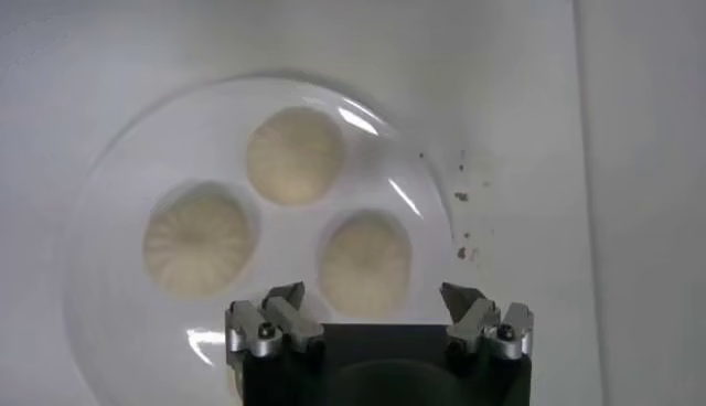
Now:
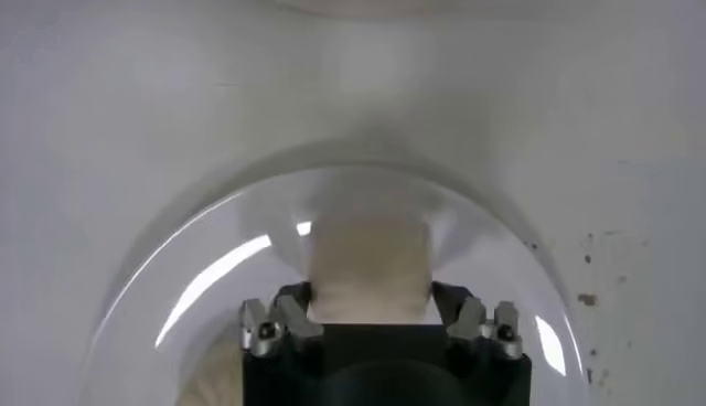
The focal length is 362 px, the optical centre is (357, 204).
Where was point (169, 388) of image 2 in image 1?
[139, 237]
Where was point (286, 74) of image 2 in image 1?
[242, 24]
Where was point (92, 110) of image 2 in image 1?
[95, 37]
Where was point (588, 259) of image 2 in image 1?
[461, 168]
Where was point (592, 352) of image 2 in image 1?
[466, 235]
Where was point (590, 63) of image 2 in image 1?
[461, 33]
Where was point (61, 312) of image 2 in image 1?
[58, 180]
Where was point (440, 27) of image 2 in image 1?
[354, 1]
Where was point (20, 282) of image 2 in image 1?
[27, 155]
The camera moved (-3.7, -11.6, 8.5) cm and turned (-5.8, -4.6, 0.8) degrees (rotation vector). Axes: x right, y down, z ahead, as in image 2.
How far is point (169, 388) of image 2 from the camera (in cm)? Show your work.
Same point in image 1: (139, 237)
Lens distortion: small
With the camera's turn undone = (139, 237) rotated by (5.8, 4.6, -0.8) degrees = (178, 202)
Disparity in y = 202 - 388 = -186 px
Pixels from centre = 202 - 204 = -2 px
Depth = (focal length * move down - pixels from centre * move ahead) / disparity = (362 * (-11.6) - (-2) * 8.5) / (-186) = (-4199.2 - (-17)) / (-186) = -4182.2 / (-186) = 22.5 cm
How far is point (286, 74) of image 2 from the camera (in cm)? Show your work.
Same point in image 1: (242, 24)
Lens distortion: small
With the camera's turn undone = (242, 24) rotated by (5.8, 4.6, -0.8) degrees = (265, -18)
Disparity in y = -18 - 74 = -92 px
Pixels from centre = -18 - 204 = -222 px
Depth = (focal length * move down - pixels from centre * move ahead) / disparity = (362 * (-11.6) - (-222) * 8.5) / (-92) = (-4199.2 - (-1887)) / (-92) = -2312.2 / (-92) = 25.1 cm
